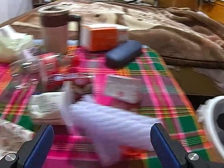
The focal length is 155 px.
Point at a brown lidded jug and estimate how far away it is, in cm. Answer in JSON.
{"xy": [54, 31], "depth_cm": 36.7}
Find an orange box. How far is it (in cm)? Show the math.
Location: (102, 37)
Endpoints: (80, 38), (119, 36)
Size in the image = sqrt((119 - 80)**2 + (38 - 36)**2) = 39 px
True size ~ 11.5 cm
Distance = focal length * true size / size in the image = 155 * 11.5 / 39 = 45.7 cm
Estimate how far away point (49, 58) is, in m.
0.295
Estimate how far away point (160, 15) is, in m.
1.459
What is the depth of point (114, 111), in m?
0.183
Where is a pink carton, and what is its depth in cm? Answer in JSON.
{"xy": [122, 88], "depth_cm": 22.7}
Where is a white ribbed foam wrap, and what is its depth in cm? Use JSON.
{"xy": [112, 123], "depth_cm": 16.9}
